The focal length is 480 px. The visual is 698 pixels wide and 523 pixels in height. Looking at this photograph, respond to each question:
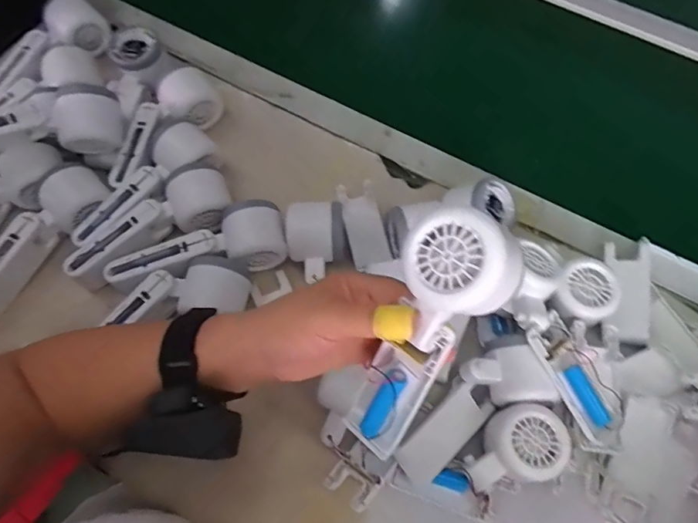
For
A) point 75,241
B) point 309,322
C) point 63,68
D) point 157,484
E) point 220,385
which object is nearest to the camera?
point 309,322

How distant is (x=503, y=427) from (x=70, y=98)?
1.595ft

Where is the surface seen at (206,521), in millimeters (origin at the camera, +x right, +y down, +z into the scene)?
(-113, 206, 381)

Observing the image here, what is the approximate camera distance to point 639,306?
0.45 m

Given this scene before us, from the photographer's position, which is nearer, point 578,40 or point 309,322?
point 309,322

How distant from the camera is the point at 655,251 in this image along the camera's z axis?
0.49 meters

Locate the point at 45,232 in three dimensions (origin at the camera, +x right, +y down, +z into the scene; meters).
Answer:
(-0.287, -0.027, 0.455)

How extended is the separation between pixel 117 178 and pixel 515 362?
410mm

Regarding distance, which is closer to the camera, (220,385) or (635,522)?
(220,385)

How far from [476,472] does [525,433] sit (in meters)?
0.05

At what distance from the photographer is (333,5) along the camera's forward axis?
1.01 metres

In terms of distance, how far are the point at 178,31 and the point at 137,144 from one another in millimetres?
183

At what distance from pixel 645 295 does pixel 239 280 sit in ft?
1.24

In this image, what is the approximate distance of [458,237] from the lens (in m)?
0.26

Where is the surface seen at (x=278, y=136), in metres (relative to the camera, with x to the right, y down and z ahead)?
(-0.100, -0.177, 0.680)

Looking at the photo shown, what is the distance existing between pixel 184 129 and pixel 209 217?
100 millimetres

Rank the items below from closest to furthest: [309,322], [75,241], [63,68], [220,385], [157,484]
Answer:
[309,322] → [220,385] → [157,484] → [75,241] → [63,68]

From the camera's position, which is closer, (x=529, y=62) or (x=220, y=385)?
(x=220, y=385)

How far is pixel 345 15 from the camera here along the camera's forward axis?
1040 millimetres

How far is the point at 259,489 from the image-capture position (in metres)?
0.39

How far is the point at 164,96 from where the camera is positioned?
1.690ft

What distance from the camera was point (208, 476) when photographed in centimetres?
38.9

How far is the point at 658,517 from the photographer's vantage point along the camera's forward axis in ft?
1.27
